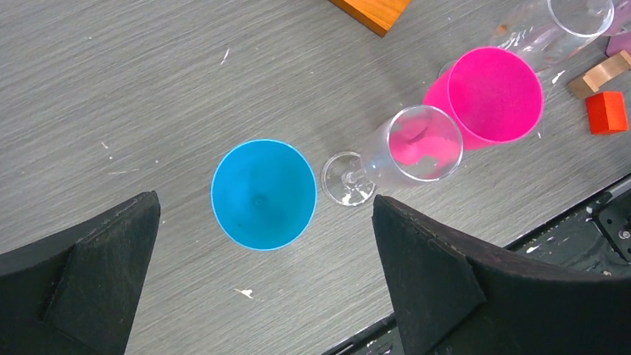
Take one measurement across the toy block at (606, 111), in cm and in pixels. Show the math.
True size ~ 5.3 cm
Edges: (603, 92), (610, 133)
Size in pixels = sqrt((610 - 603)**2 + (133 - 92)**2) = 42 px
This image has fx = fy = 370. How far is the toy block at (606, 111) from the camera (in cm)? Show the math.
Depth = focal length * true size / size in pixels = 370 * 5.3 / 42 = 46.7 cm
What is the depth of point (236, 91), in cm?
46.7
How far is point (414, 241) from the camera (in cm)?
10.6
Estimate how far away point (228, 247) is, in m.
0.43
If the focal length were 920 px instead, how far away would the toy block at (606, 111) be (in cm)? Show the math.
Depth = focal length * true size / size in pixels = 920 * 5.3 / 42 = 116.1 cm
